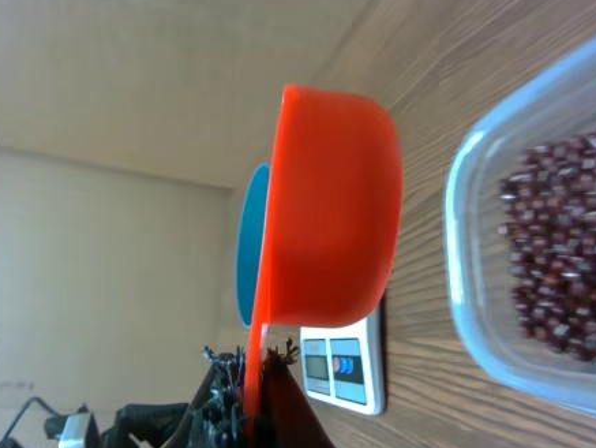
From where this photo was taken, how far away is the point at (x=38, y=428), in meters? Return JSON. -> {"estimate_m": 1.047}
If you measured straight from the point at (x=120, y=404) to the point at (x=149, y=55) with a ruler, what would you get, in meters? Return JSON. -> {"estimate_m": 0.884}
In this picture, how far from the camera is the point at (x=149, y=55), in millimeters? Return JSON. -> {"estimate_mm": 643}
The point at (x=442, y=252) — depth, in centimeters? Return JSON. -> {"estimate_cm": 33.6}
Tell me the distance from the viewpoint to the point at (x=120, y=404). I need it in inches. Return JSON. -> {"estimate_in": 43.5}
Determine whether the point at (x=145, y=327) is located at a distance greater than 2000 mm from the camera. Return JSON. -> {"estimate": false}
